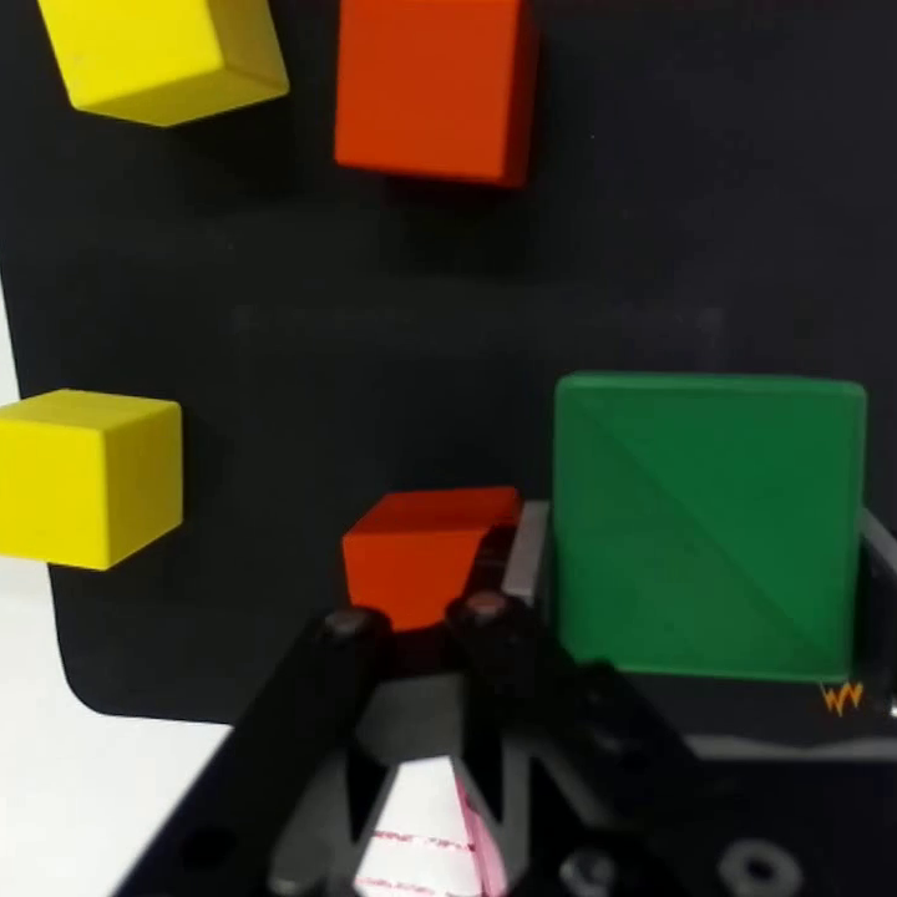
**Question:** If I put my fingers on the right side of the red block seen at <437, 54>, from the camera's view, are they between the red block seen at <437, 54> and the green cube seen at <703, 462>?
**Answer:** yes

**Question:** If a curtain were drawn across the photo starting from the right edge, would the green cube seen at <703, 462> be hidden before the centre is?
**Answer:** yes

**Question:** Sweeping your eyes across this photo in one direction, from which side, right or left, should you start so that the red block seen at <437, 54> is seen before the yellow block seen at <71, 450>?
**Answer:** right

**Question:** If the camera panned left, would the yellow block seen at <71, 450>'s distance from the centre of the view grow?
**Answer:** no

**Question:** Relative to the green cube seen at <703, 462>, does the yellow block seen at <71, 450> belong to the foreground or the background of the shot?
**Answer:** the background

